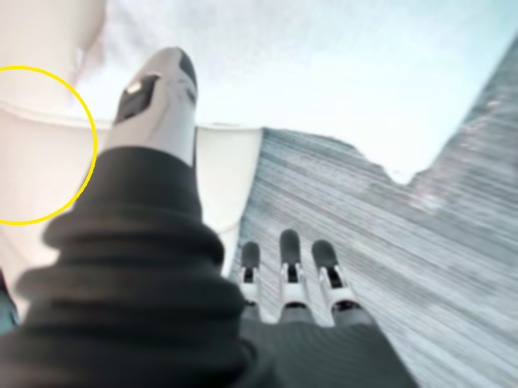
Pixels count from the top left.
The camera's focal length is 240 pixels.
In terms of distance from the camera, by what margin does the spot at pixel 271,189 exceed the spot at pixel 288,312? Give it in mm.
That's about 382 millimeters.
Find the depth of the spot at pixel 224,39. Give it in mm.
Somewhere near 166 millimeters.
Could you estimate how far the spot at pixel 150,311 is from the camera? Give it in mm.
Looks like 51 millimeters.
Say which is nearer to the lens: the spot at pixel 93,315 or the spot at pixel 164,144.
The spot at pixel 93,315, I think.
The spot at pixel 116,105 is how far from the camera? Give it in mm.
It's about 215 millimeters away.
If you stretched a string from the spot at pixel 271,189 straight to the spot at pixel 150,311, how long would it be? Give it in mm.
Around 466 millimeters.
